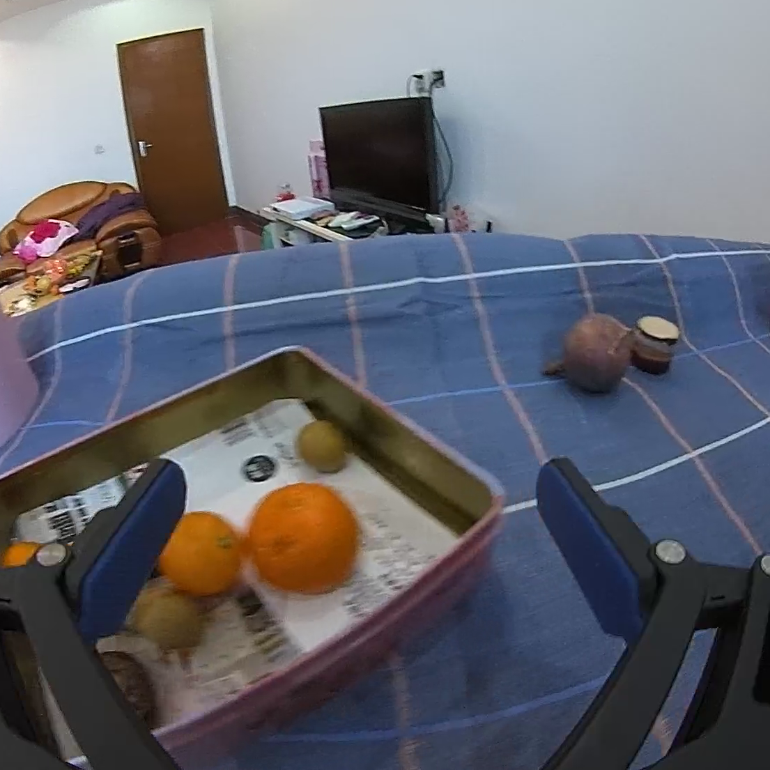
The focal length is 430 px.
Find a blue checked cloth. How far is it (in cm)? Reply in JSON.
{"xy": [447, 299], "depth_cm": 29.5}
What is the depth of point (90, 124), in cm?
295.1
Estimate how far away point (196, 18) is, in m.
3.045
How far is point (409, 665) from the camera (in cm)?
12.3
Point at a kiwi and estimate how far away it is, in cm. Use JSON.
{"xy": [322, 447], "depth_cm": 20.6}
